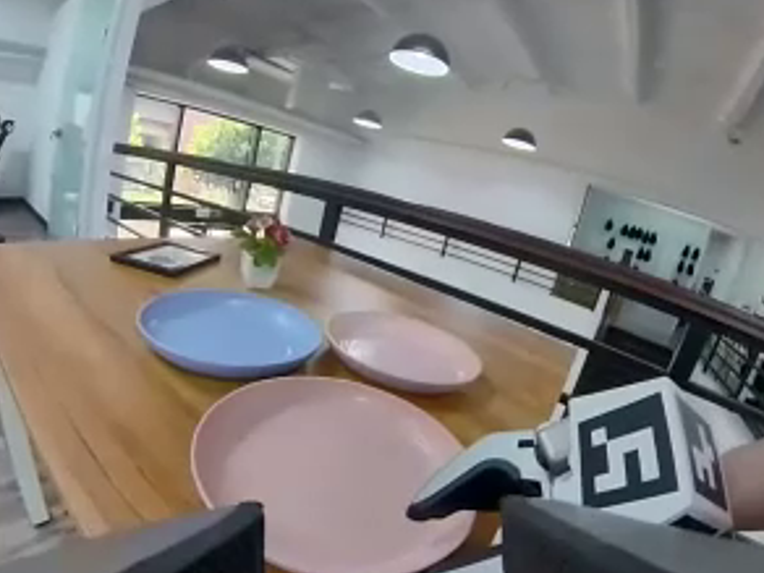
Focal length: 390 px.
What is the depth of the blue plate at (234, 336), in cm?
52.1
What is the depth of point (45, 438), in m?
0.27
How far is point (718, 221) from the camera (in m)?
4.56
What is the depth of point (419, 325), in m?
0.70
